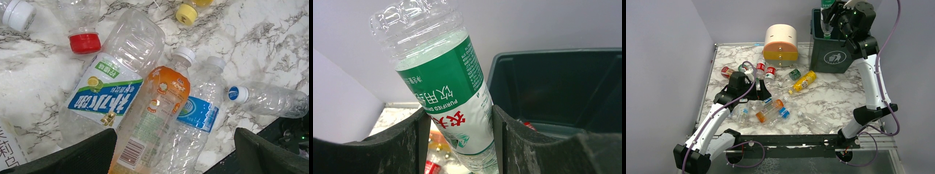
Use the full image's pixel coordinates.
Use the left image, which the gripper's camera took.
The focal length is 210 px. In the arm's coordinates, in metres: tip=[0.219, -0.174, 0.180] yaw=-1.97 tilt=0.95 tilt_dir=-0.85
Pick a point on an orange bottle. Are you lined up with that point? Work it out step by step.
Orange bottle: pixel (150, 133)
Where the gripper would land if lowered vertically: (126, 117)
Offset right in the image ≈ 0.028 m
Offset up in the image ≈ -0.021 m
Image right, in the arm's axes = (cos(yaw), sin(yaw)) = (cos(-1.97), sin(-1.97)) = (-0.389, -0.921)
Image up, in the arm's axes = (-sin(yaw), cos(yaw)) = (0.921, -0.389)
Move = offset right * image right + offset up * image up = 0.028 * (-0.389, -0.921) + (-0.021) * (0.921, -0.389) = (-0.030, -0.018) m
Goal = tip + move = (0.219, -0.174) + (-0.030, -0.018) = (0.189, -0.192) m
Distance to move = sqrt((-0.030)^2 + (-0.018)^2) = 0.035 m
Lined up (within 0.02 m)? 0.035 >= 0.02, so no
